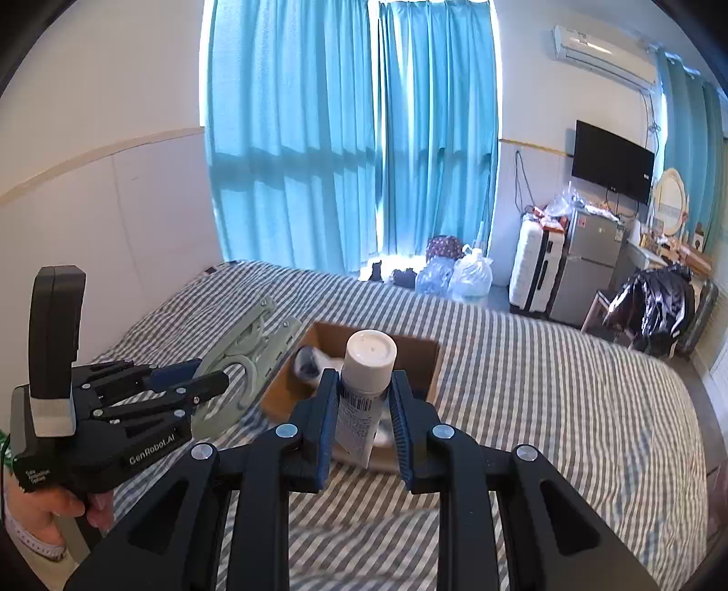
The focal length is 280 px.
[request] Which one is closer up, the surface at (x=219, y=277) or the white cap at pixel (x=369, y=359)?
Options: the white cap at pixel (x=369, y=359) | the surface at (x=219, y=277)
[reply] the white cap at pixel (x=369, y=359)
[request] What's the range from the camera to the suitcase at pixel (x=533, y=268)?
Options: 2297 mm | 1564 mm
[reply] 1564 mm
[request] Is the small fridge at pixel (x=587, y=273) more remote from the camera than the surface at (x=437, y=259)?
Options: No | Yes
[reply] No
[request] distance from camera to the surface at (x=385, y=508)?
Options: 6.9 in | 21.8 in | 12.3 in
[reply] 12.3 in
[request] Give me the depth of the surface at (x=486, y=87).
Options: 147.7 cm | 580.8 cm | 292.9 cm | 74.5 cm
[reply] 147.7 cm
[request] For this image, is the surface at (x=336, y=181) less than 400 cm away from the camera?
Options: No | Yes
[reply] Yes
